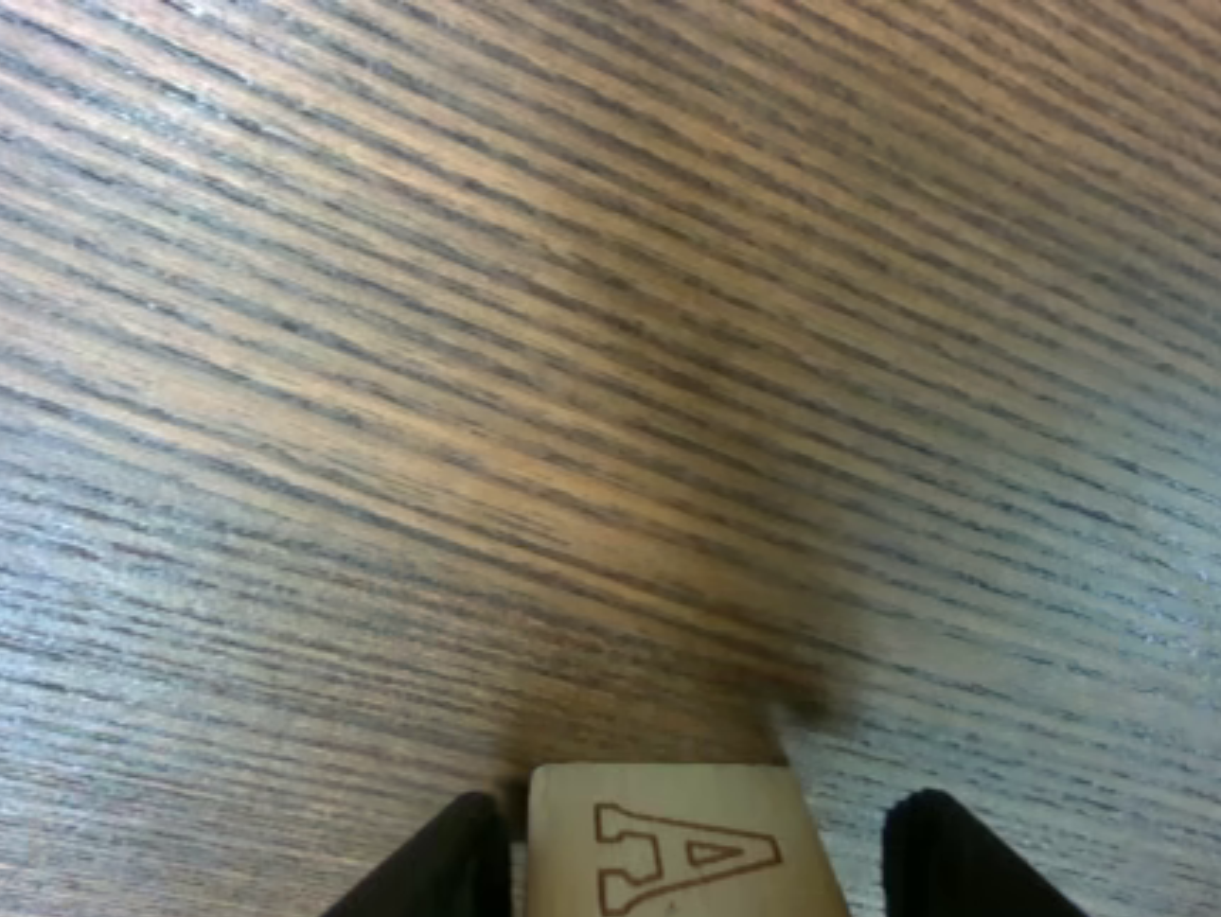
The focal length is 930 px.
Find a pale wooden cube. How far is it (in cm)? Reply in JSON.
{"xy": [688, 909], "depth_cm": 8.1}
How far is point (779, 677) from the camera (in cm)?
10.3
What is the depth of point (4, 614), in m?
0.088
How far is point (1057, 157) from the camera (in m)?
0.089
